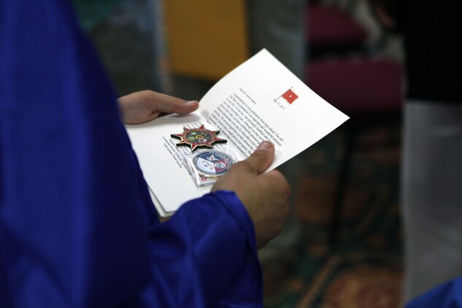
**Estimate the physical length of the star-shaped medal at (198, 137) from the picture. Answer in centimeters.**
Approximately 6.0 centimeters

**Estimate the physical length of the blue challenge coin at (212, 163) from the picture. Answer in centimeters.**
Approximately 4.1 centimeters

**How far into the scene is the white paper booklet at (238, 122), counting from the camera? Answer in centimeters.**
Approximately 92.2 centimeters

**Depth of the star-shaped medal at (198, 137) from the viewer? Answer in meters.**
Approximately 0.924 meters

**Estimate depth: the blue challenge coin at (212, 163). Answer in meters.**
Approximately 0.887 meters

